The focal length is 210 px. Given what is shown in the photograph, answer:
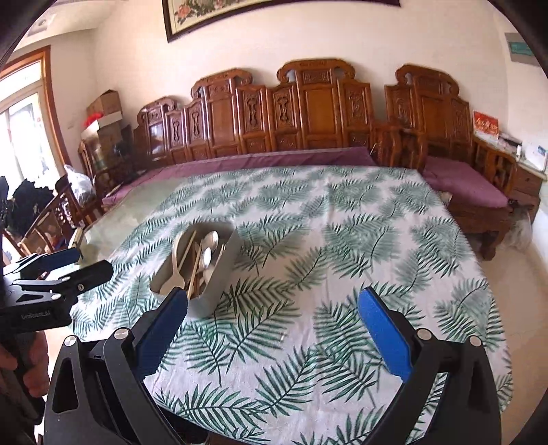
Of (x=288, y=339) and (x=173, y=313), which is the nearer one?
(x=173, y=313)

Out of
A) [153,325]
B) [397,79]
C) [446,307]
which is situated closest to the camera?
[153,325]

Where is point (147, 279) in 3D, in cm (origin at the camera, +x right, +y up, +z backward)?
(-28.8, -11.0, -41.4)

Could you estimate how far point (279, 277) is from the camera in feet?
1.235

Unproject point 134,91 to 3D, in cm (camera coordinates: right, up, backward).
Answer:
(-136.7, 137.5, -139.4)

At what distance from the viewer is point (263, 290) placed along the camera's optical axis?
35.7cm

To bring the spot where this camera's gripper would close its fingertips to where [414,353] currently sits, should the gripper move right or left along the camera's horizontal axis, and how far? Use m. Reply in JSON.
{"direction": "right", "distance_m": 0.055}

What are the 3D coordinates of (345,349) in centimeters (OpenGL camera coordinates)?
(10.1, -16.4, -24.8)

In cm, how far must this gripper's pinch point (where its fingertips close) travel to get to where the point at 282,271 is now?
26.0

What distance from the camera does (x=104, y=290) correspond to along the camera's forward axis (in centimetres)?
39.3

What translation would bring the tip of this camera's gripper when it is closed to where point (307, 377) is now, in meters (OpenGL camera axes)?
(0.044, -0.155, -0.096)

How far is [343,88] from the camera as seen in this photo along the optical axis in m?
1.075

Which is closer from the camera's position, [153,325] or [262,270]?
[153,325]

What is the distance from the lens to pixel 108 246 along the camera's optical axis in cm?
55.9

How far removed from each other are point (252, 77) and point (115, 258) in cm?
141.6

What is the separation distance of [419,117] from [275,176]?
1123 mm

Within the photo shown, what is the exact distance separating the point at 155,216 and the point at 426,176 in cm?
114.3

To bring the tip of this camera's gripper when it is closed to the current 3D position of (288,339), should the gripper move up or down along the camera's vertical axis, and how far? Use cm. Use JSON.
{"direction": "down", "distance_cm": 12.0}

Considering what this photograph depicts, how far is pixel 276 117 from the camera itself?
1.284 m

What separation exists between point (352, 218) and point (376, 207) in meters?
0.087

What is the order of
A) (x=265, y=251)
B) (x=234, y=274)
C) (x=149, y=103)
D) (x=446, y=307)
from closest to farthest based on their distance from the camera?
1. (x=446, y=307)
2. (x=234, y=274)
3. (x=265, y=251)
4. (x=149, y=103)

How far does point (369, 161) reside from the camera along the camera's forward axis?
3.371 ft

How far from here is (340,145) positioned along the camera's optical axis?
1.249 metres

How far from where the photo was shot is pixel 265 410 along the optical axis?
0.635ft

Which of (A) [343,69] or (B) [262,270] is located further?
(A) [343,69]

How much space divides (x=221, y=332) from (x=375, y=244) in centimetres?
33.8

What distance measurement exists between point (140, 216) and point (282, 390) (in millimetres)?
737
